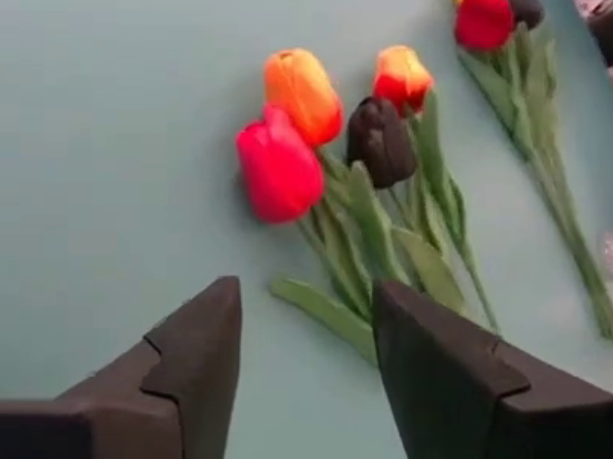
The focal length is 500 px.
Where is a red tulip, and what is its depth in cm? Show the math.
Position in the image: (279, 160)
Opposite edges: (264, 108), (295, 218)
Size in the image = √((295 - 264)² + (218 - 108)²) = 114 px
True size ≈ 4.8 cm
Distance from the camera = focal length · true size / size in the image = 500 · 4.8 / 114 = 21.1 cm
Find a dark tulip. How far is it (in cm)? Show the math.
Position in the image: (380, 145)
Opposite edges: (362, 101), (390, 185)
Size in the image = √((390 - 362)² + (185 - 101)²) = 89 px
True size ≈ 4.4 cm
Distance from the camera = focal length · true size / size in the image = 500 · 4.4 / 89 = 24.7 cm
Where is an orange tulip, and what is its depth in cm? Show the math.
Position in the image: (299, 89)
Opposite edges: (270, 57), (339, 130)
Size in the image = √((339 - 270)² + (130 - 57)²) = 100 px
True size ≈ 4.5 cm
Distance from the camera = focal length · true size / size in the image = 500 · 4.5 / 100 = 22.5 cm
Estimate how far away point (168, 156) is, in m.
0.198
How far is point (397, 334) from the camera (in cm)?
8.9
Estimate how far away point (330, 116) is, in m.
0.218
